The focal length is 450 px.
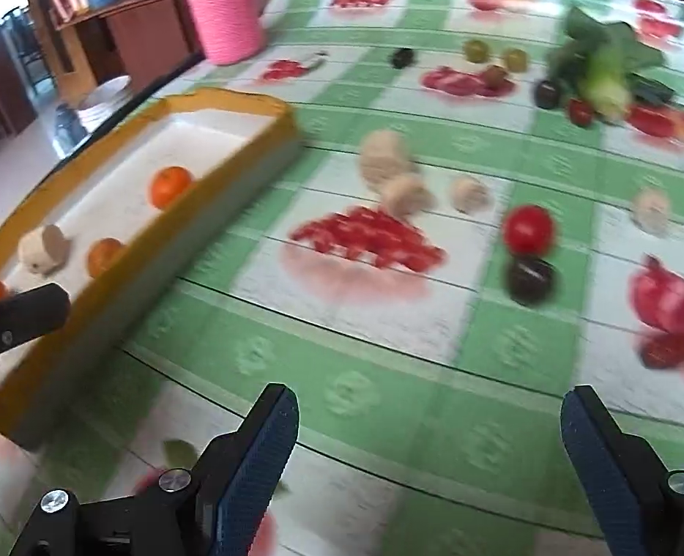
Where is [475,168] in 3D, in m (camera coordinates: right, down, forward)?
(0.089, -0.075, 0.289)

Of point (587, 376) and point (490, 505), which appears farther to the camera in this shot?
point (587, 376)

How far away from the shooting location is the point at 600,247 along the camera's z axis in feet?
0.747

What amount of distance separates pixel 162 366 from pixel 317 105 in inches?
10.34

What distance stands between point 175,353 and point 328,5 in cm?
52.9

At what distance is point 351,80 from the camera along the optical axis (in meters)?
0.407

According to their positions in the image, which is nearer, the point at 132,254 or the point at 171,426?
the point at 171,426

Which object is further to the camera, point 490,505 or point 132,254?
point 132,254

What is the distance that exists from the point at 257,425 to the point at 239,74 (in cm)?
47.5

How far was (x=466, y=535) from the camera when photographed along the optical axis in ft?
0.501

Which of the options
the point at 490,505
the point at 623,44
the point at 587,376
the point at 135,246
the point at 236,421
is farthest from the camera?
the point at 623,44

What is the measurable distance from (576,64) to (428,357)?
0.283 m

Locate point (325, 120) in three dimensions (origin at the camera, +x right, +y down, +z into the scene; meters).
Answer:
(-0.017, -0.131, 0.362)

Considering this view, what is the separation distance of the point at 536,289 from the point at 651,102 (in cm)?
27.3

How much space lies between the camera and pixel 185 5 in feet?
4.155

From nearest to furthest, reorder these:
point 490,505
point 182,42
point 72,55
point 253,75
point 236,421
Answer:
point 490,505 → point 236,421 → point 253,75 → point 182,42 → point 72,55

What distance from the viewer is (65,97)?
6.476 feet

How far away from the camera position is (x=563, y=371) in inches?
7.40

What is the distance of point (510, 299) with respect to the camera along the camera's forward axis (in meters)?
0.219

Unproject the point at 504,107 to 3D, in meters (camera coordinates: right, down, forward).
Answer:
(0.130, -0.143, 0.336)

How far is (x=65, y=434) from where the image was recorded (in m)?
0.215

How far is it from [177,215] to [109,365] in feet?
0.319

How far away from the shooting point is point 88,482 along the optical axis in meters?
0.195
